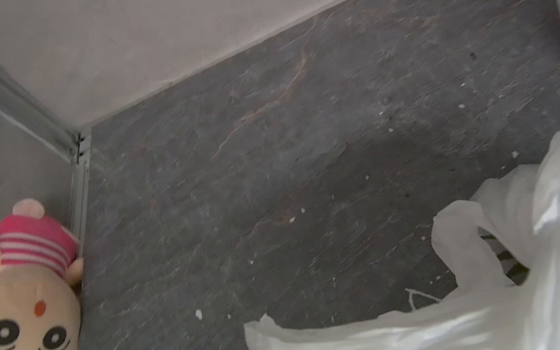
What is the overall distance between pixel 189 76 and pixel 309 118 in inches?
8.57

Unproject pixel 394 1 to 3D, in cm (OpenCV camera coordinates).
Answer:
(14.8, -20.8, 45.0)

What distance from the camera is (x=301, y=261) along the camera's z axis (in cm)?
32.5

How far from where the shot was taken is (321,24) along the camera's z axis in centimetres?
47.5

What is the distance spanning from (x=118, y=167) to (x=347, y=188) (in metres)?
0.325

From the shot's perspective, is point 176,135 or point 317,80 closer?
point 317,80

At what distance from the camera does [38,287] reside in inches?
13.56

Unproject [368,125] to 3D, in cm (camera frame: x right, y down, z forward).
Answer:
(9.8, -5.0, 37.3)

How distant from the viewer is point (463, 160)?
1.047 feet

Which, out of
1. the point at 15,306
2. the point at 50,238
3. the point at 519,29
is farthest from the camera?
the point at 50,238

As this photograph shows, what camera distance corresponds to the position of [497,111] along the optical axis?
0.331 metres

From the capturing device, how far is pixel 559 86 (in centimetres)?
32.2

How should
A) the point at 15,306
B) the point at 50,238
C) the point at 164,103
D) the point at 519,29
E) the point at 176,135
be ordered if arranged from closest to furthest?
the point at 15,306, the point at 519,29, the point at 50,238, the point at 176,135, the point at 164,103

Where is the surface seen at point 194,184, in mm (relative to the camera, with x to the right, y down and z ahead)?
(-105, 13, 416)

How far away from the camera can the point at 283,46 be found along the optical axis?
481 mm

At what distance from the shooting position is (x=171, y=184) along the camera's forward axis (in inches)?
16.88

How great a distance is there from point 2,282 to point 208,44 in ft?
1.234

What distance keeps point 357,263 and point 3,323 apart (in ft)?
1.112

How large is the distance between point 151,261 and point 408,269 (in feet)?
0.917

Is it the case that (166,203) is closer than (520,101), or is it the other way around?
(520,101)

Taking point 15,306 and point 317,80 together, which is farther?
point 317,80

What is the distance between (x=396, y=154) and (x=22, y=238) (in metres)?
0.420

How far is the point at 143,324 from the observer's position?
13.70 inches
